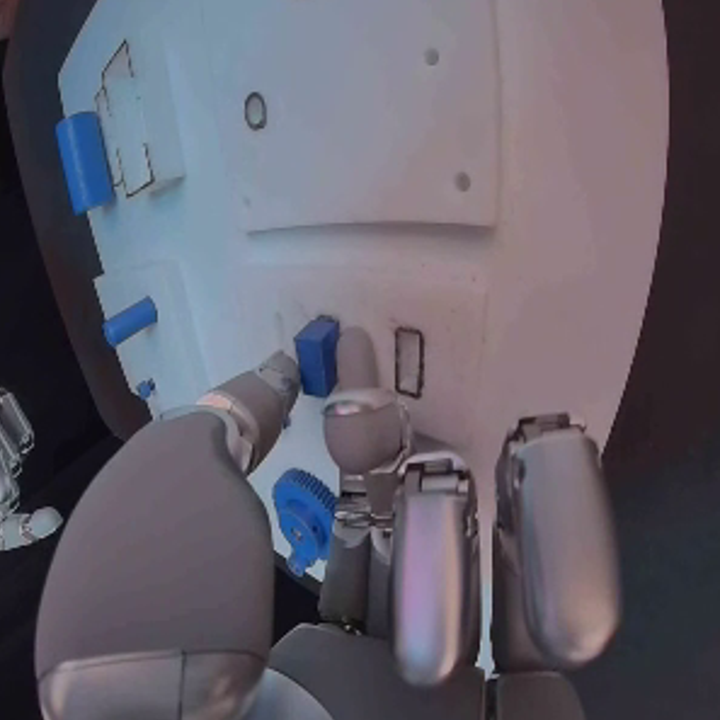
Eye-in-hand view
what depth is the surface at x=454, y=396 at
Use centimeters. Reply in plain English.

13.3 cm.

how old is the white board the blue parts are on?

can't tell from the photo

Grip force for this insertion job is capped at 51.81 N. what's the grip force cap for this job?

51.81 N

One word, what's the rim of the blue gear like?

toothed

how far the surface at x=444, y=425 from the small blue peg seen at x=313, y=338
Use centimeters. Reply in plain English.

Just about 6.2 cm.

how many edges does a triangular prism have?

nine

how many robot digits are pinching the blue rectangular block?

two

